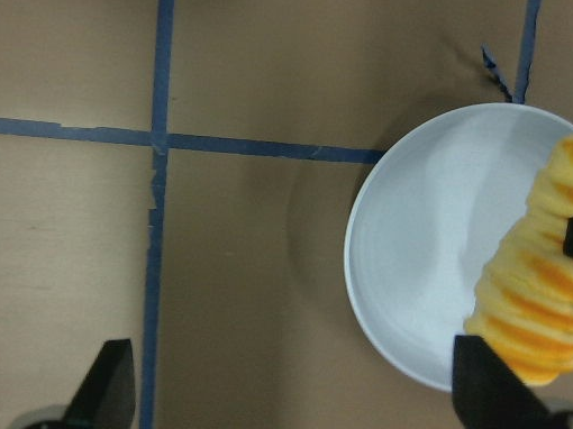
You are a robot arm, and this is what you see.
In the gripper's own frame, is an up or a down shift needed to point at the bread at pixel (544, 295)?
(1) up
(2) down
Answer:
2
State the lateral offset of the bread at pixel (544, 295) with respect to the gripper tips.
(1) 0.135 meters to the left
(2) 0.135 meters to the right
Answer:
2
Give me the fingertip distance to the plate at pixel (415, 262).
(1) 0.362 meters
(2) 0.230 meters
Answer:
2
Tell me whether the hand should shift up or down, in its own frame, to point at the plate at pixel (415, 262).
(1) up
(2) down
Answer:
2
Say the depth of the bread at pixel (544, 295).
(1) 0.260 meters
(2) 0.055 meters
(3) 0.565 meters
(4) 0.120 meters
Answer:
1
